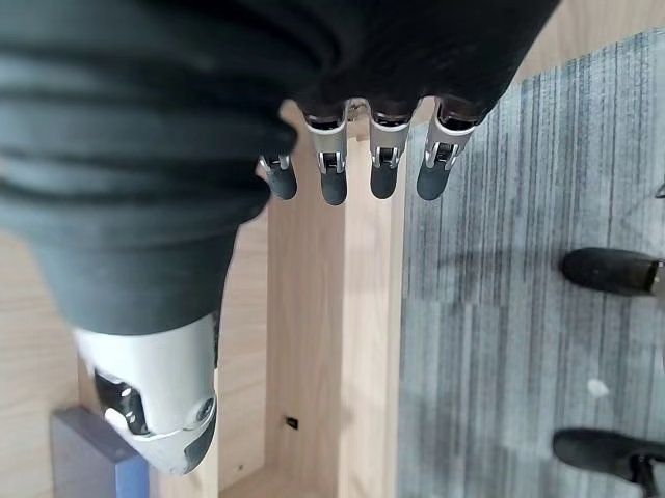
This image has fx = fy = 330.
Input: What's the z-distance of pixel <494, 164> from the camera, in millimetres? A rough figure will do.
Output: Approximately 597 mm.
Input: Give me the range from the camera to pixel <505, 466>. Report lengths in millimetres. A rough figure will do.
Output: Approximately 591 mm.
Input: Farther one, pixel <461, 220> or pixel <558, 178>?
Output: Pixel <461, 220>.
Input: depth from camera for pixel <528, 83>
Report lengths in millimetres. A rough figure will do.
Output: Approximately 563 mm.
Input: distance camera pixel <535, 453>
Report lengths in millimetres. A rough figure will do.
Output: Approximately 563 mm.
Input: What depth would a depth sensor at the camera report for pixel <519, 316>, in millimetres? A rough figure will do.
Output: Approximately 576 mm.
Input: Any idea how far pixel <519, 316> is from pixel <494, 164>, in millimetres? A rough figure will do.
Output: Approximately 278 mm.
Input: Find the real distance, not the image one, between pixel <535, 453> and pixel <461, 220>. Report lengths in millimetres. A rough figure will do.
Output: Approximately 429 mm.
